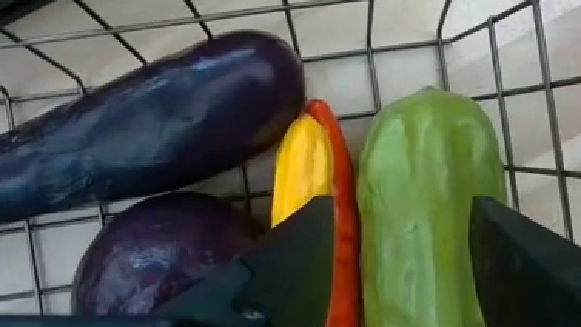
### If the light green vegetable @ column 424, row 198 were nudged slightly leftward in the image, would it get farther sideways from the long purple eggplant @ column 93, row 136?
no

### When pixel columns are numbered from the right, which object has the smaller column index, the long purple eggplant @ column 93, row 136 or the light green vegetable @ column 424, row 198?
the light green vegetable

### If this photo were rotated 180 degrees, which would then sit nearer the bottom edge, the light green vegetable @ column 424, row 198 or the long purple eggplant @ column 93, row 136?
the long purple eggplant

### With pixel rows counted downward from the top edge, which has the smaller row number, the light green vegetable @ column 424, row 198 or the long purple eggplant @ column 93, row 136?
the long purple eggplant

